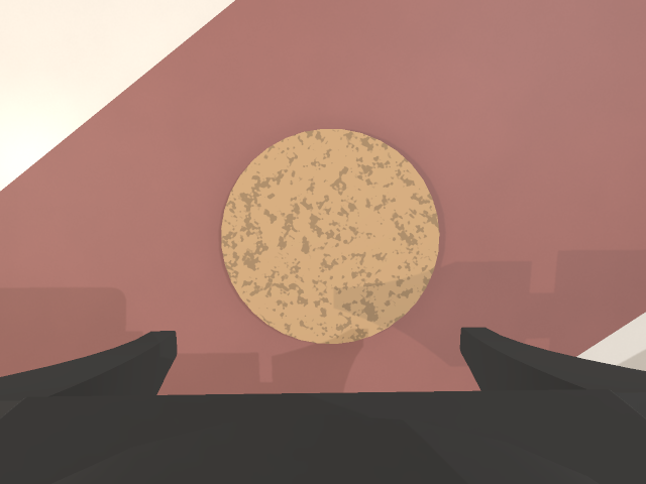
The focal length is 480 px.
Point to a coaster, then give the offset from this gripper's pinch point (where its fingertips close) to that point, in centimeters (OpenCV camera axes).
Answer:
(330, 236), offset (0.4, -3.1, 5.8)

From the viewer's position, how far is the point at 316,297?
200 mm

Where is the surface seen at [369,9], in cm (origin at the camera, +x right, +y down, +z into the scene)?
(1.8, -9.0, 18.4)

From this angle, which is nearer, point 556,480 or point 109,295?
point 556,480

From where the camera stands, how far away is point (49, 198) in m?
0.20

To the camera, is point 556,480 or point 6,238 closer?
point 556,480

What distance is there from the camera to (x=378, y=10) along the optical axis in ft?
0.60

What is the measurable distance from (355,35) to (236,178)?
0.241 feet

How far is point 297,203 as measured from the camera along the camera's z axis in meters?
0.19

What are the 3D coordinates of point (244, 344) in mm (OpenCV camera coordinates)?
(-34, 45, 208)

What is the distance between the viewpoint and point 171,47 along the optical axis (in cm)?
18.8

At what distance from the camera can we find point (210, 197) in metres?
0.20

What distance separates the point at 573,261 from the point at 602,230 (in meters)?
0.02

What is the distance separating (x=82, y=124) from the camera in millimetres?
193

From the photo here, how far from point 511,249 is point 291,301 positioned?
95 millimetres

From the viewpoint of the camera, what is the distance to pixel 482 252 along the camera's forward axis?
0.656 ft

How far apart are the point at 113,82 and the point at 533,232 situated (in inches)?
7.13

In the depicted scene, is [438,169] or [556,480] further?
[438,169]
